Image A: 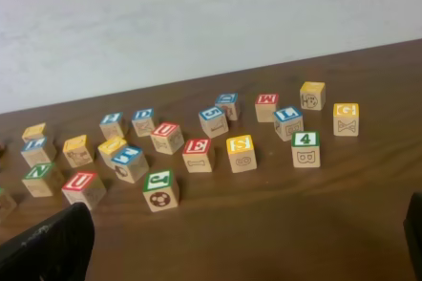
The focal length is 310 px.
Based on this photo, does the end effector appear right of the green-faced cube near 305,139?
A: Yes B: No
B
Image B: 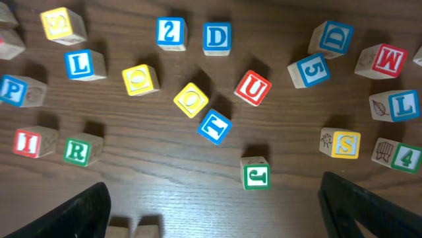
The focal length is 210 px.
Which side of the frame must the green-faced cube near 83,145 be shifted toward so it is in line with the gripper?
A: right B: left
A
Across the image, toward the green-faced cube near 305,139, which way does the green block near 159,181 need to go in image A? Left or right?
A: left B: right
B
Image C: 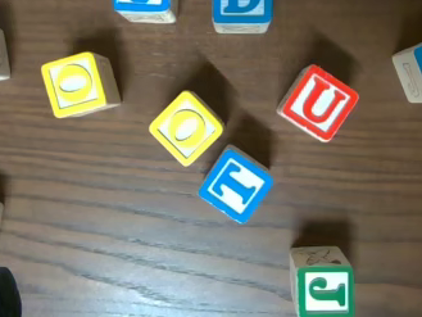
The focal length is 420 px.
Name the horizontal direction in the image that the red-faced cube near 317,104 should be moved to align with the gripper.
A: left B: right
A
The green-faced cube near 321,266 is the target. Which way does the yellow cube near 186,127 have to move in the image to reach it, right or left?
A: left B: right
B
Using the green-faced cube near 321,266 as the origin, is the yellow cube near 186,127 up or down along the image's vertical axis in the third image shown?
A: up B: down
A
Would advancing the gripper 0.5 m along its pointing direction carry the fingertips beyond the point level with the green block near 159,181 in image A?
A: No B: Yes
B
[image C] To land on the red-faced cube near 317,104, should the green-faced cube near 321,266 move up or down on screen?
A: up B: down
A
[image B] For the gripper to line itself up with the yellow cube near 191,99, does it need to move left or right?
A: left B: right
A
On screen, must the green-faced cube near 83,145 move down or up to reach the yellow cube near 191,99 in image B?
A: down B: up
B
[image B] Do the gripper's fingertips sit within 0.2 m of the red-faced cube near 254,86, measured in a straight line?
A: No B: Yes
B
